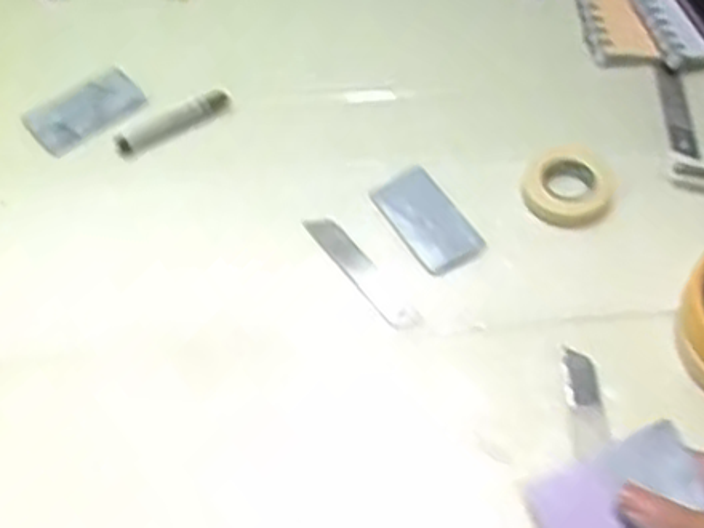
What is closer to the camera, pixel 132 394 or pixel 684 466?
pixel 684 466

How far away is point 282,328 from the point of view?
621 mm

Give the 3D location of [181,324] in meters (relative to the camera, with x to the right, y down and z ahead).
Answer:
(-0.106, 0.037, 0.622)

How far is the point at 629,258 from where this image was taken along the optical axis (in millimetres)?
611

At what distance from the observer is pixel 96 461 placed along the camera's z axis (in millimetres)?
578

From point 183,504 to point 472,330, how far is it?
0.200m

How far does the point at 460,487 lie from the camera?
0.560 meters

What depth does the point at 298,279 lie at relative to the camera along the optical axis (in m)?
0.634

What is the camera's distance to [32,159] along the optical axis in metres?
0.675

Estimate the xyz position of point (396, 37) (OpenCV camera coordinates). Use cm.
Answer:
(3.3, -16.8, 74.2)

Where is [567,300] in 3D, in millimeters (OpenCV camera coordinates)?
(131, 22, 610)

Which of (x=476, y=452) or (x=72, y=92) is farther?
(x=72, y=92)

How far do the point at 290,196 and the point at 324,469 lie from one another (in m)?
0.188

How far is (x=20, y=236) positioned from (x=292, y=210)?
175mm

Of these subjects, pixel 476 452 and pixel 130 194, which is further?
pixel 130 194

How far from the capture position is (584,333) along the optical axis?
594 mm

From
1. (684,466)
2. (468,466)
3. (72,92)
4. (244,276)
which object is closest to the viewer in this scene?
(684,466)

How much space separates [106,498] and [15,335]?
11.6 centimetres

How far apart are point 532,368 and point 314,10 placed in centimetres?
33.9

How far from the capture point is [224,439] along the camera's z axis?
1.933 ft

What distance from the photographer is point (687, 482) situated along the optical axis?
426 mm

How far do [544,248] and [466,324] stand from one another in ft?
0.226

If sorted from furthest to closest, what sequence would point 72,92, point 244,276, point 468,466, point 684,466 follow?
point 72,92
point 244,276
point 468,466
point 684,466
